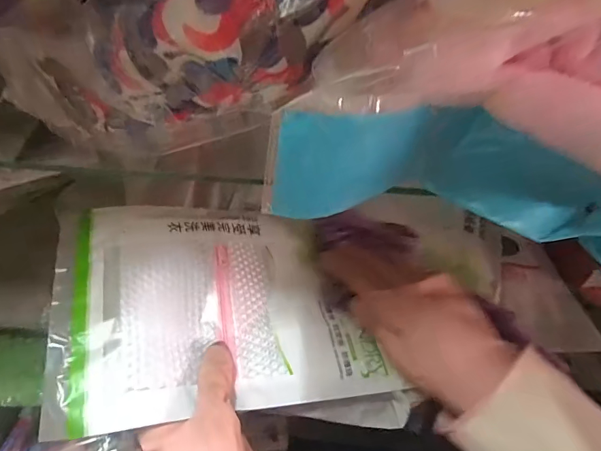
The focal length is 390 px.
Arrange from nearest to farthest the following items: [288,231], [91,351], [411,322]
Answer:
1. [91,351]
2. [411,322]
3. [288,231]

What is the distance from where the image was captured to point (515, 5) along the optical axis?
0.416ft

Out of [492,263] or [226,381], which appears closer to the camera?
[226,381]

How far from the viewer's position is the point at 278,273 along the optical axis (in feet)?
1.120

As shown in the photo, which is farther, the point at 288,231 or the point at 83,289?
the point at 288,231

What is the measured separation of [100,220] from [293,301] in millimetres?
176

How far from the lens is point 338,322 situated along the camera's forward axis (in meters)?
0.329

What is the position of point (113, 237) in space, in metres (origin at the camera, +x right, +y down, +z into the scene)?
(-0.152, 0.010, 0.299)

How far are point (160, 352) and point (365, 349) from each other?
0.160 meters

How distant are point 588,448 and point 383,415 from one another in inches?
4.90

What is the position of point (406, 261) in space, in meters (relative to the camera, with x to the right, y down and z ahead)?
(0.090, 0.032, 0.357)

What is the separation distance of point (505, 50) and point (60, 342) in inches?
10.98

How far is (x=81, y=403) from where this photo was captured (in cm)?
22.2

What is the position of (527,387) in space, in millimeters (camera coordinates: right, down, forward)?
(143, 104, 270)

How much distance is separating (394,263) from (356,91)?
0.244 m

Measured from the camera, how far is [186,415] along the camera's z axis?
0.820 feet

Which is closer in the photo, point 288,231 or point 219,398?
point 219,398

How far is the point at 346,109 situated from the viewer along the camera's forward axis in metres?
0.136

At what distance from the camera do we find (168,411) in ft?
0.800

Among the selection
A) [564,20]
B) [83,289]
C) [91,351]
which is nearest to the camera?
[564,20]

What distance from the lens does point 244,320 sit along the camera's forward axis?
0.987 ft

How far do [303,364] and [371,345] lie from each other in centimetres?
6.0

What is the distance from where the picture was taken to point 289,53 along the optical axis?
162 millimetres
